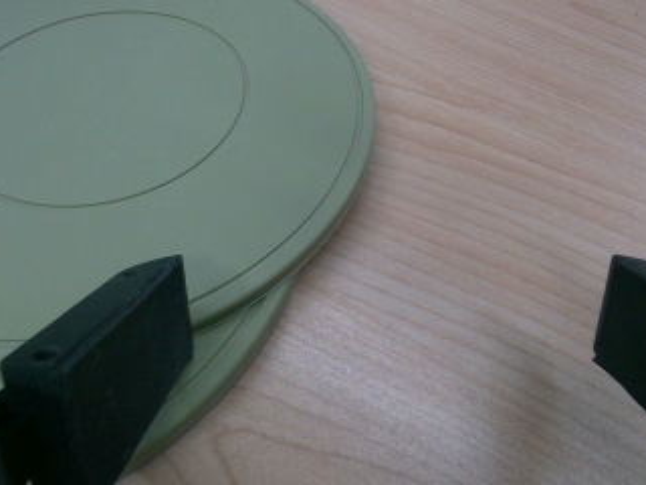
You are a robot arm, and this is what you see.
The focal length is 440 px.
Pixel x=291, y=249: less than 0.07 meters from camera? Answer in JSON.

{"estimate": false}

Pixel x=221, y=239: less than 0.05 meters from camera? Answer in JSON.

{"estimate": false}

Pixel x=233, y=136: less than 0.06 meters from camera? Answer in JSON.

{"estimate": false}

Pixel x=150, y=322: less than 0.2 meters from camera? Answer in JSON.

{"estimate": true}

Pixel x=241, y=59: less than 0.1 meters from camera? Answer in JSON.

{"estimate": false}

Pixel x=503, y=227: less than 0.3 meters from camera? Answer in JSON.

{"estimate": true}

